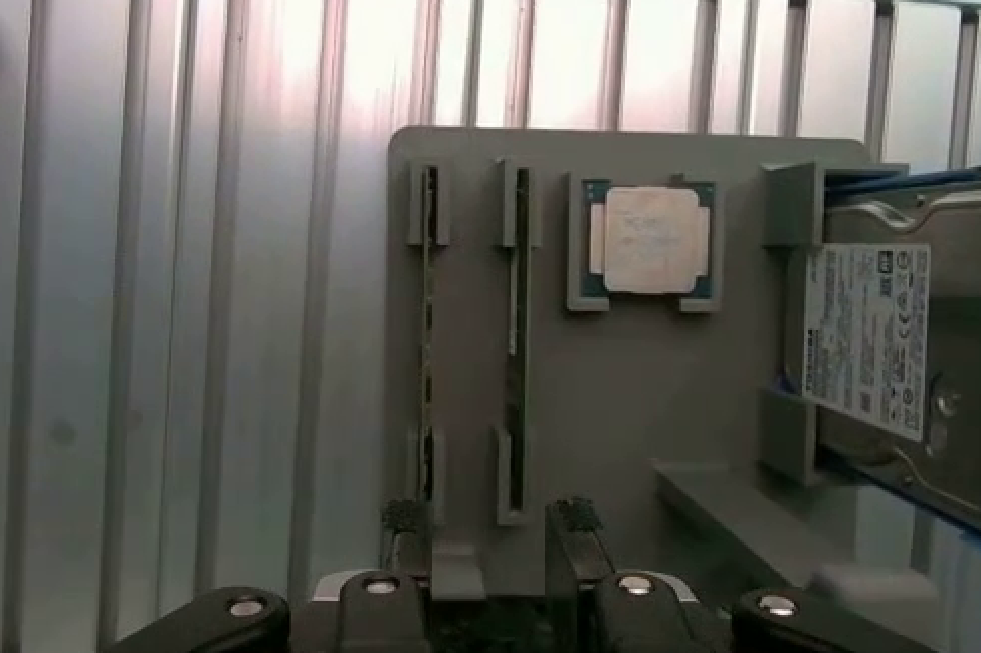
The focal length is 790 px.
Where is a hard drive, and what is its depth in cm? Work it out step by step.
Position in the image: (937, 356)
Edge pixels: (939, 183), (939, 513)
Apparent size = 513 - 183 = 330 px
Actual size ≈ 10.1 cm
Distance = focal length × actual size / apparent size = 790 × 10.1 / 330 = 24.2 cm
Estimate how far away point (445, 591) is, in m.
0.296
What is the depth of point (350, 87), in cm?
33.4
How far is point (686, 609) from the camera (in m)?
0.106
